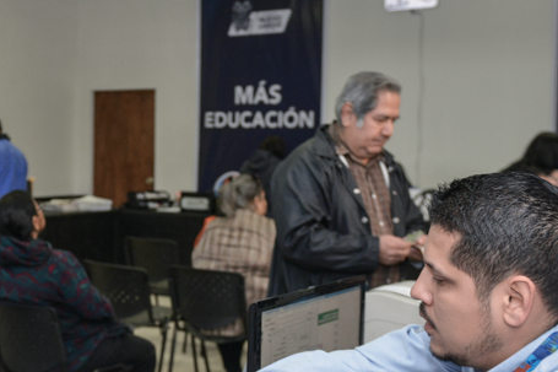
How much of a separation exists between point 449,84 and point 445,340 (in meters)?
6.28

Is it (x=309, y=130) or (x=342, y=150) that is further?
(x=309, y=130)

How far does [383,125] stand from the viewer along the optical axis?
295 centimetres

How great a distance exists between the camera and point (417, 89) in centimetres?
744

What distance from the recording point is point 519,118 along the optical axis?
7.07 meters

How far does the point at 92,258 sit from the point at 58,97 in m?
2.30

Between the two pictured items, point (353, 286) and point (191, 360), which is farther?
point (191, 360)

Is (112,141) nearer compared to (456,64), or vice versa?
(456,64)

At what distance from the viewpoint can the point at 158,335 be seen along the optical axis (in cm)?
586

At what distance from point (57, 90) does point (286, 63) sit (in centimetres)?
258

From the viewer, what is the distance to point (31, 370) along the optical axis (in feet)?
10.8

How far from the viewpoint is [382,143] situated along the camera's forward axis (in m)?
2.99

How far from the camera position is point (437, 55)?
7356 millimetres

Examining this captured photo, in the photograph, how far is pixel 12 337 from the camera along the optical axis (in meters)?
3.29

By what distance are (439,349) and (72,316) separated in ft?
7.69

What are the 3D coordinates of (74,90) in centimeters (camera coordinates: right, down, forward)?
(-222, -104, 918)

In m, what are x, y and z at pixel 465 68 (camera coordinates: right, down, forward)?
(1.53, -0.97, 7.25)

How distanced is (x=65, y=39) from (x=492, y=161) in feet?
15.1

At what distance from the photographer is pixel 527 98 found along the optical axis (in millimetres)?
7038

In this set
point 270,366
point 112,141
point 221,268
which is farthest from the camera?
point 112,141

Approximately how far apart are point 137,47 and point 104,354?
586cm

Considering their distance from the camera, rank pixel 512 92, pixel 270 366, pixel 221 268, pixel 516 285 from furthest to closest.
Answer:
pixel 512 92, pixel 221 268, pixel 270 366, pixel 516 285

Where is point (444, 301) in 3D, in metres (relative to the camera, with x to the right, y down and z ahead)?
(0.23, 0.16, 1.22)
